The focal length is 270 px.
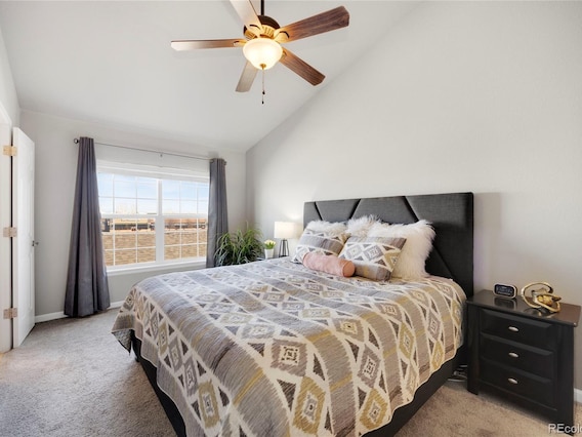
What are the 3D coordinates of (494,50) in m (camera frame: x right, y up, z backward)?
(1.66, 1.37, -2.20)

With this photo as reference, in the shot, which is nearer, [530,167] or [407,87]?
[530,167]

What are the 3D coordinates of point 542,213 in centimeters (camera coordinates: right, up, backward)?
(185, 3, -198)

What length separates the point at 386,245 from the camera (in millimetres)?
2282

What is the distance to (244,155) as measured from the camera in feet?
16.1

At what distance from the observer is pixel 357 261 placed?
92.4 inches

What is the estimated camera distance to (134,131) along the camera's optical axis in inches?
144

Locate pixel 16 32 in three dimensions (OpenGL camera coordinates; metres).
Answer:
(-2.26, 1.53, -2.15)

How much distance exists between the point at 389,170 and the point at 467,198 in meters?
0.82

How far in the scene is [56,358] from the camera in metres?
2.30

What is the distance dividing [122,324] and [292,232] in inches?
86.0

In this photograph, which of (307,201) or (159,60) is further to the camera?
(307,201)

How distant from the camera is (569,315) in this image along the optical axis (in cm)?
165

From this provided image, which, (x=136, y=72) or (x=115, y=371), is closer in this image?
(x=115, y=371)

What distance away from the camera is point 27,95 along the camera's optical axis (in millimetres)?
2774

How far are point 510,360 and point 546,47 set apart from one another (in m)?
2.23

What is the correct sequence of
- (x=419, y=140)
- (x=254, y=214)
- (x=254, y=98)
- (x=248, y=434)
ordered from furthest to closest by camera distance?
(x=254, y=214) → (x=254, y=98) → (x=419, y=140) → (x=248, y=434)

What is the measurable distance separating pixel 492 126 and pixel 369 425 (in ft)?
7.71

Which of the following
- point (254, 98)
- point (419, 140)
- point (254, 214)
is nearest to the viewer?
point (419, 140)

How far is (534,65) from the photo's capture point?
6.62 feet

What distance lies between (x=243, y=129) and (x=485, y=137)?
3.15 m

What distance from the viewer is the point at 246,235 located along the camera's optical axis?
4344mm

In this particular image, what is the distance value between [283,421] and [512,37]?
3.00 meters
